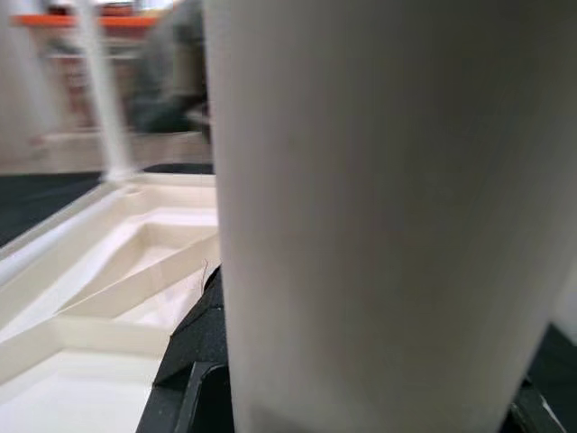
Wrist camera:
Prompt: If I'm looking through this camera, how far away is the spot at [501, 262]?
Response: 4.9 cm

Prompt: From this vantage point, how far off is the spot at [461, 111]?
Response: 4.2 cm

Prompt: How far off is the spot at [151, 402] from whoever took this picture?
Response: 6.2 cm

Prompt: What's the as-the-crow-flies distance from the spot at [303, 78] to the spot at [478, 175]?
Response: 2.4 cm

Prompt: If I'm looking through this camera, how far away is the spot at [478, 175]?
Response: 4.4 cm

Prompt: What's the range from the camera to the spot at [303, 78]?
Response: 4.5 cm

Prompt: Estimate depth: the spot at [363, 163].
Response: 4.7 cm

